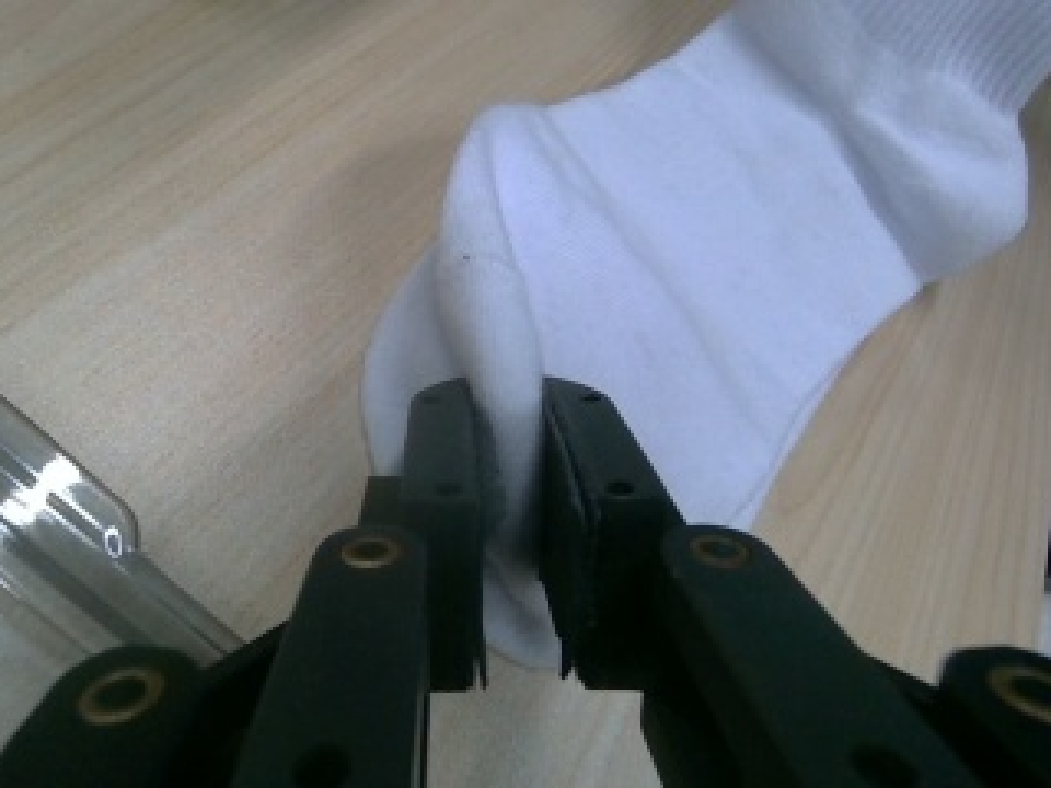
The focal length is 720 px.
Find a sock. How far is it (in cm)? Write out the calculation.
Pixel: (727, 247)
Endpoints: (560, 107), (841, 363)
Size in the image = √((841 - 560)² + (363 - 107)²) = 380 px
Physical size ≈ 8.6 cm
Depth = focal length · physical size / size in the image = 720 · 8.6 / 380 = 16.3 cm
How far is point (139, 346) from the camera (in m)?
0.104
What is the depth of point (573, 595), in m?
0.074
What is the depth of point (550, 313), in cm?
11.7
